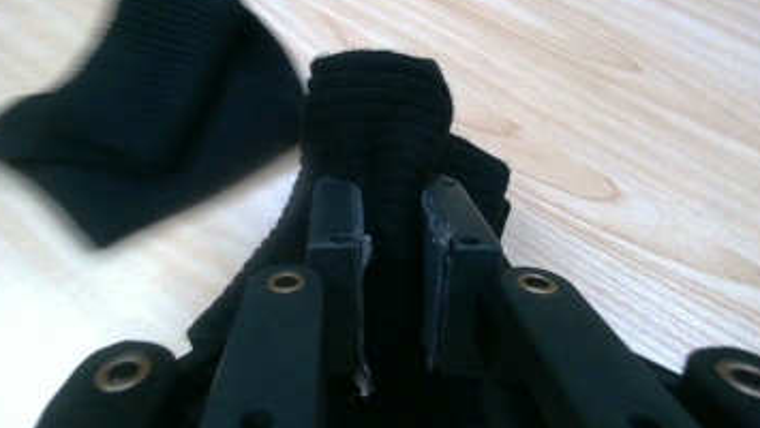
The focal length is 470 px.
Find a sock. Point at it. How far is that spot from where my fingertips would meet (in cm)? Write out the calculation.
Where the fingertips would meet: pixel (374, 217), depth ≈ 11.2 cm
Sock: pixel (172, 114), depth ≈ 15.6 cm
Forward = object depth - fingertip depth = 15.6 - 11.2 = 4.4 cm
Right of the fingertips ≈ -6.4 cm
Down from the fingertips ≈ -3.2 cm
Distance = sqrt(forward^2 + right^2 + down^2) = sqrt(4.4^2 + (-6.4)^2 + (-3.2)^2) = 8.4 cm
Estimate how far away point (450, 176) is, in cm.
10.4
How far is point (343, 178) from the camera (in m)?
0.096
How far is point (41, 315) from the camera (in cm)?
14.5
